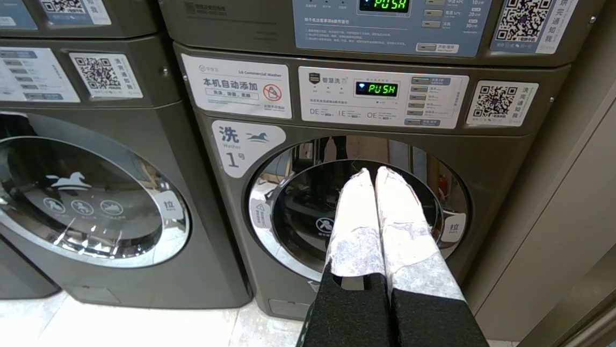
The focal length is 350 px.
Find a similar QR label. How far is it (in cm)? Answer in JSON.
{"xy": [103, 69], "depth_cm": 62.7}
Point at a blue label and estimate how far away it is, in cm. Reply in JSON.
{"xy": [437, 30], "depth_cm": 51.3}
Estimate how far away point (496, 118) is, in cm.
62.5
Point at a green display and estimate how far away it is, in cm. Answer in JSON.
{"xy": [366, 87], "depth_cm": 58.6}
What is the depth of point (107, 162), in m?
0.790
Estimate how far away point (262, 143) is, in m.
0.693
